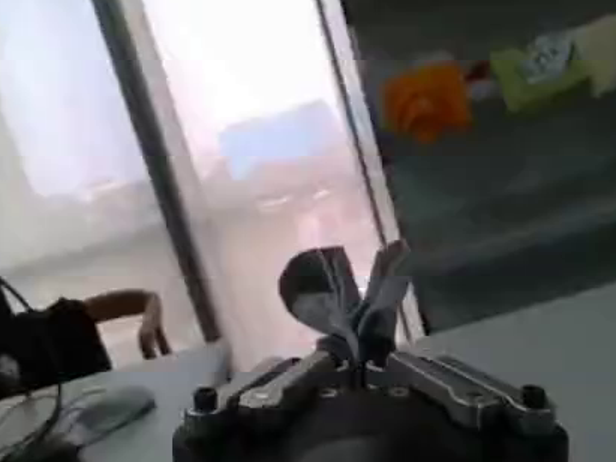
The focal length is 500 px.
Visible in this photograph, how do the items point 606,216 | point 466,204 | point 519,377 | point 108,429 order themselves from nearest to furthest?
point 519,377 → point 108,429 → point 606,216 → point 466,204

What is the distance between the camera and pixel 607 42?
1.076 metres

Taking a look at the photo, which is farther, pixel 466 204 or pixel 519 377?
pixel 466 204

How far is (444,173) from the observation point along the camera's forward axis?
1502 mm

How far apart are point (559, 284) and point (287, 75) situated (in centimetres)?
110.8

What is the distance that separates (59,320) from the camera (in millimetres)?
1623

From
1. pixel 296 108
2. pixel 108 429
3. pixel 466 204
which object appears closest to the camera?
pixel 108 429

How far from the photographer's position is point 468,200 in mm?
1518

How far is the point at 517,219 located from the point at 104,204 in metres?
1.414

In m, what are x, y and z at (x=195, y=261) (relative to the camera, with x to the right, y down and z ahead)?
(-0.409, 0.112, 1.826)

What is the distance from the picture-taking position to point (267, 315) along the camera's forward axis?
72.71 inches

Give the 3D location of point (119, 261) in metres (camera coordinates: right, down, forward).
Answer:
(-0.703, 0.114, 1.870)

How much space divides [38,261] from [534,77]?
1.780 metres

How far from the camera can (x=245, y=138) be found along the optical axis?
1.722 metres

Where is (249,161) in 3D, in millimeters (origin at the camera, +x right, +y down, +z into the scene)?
(-202, -244, 1735)

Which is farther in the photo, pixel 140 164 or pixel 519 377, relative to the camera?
pixel 140 164

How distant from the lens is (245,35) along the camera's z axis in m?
1.651

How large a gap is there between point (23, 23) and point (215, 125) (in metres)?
0.755

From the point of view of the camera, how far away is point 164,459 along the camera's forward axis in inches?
21.82

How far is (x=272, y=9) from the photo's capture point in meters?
1.624

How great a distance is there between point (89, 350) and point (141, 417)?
1.070 metres

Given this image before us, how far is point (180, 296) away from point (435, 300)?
3.077 ft
